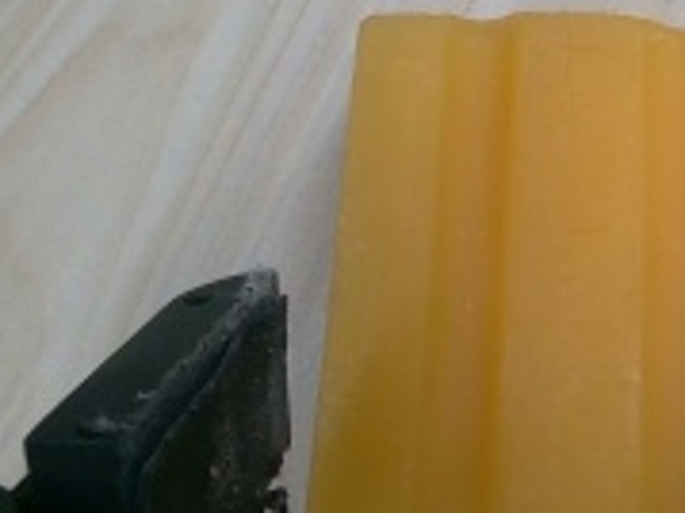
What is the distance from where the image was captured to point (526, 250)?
0.116 metres

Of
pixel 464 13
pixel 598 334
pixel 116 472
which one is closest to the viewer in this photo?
pixel 116 472

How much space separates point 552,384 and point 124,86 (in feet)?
0.369

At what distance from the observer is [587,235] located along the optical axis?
114 mm

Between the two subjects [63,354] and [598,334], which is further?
[63,354]

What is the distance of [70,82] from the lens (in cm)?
18.4

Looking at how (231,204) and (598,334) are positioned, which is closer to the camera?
(598,334)

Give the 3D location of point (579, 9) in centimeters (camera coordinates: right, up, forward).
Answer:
(4.7, 4.9, 16.0)

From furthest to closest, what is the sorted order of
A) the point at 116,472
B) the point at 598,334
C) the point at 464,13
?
the point at 464,13 > the point at 598,334 > the point at 116,472

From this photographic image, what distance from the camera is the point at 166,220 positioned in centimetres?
16.9

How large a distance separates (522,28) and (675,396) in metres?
0.061

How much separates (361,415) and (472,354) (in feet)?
0.057

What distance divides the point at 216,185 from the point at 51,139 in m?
0.036

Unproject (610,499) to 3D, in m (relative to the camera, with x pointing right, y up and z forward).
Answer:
(0.035, -0.032, 0.104)

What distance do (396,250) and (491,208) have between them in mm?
15

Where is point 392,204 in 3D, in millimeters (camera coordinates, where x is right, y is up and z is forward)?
(8, 8, 124)

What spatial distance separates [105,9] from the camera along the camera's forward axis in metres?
0.187

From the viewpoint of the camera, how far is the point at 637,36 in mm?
121

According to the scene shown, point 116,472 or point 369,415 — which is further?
point 369,415

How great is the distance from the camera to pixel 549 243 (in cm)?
11.5

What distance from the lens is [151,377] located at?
76 millimetres

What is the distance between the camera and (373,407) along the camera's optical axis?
11.6 centimetres

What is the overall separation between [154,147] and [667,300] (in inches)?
4.21
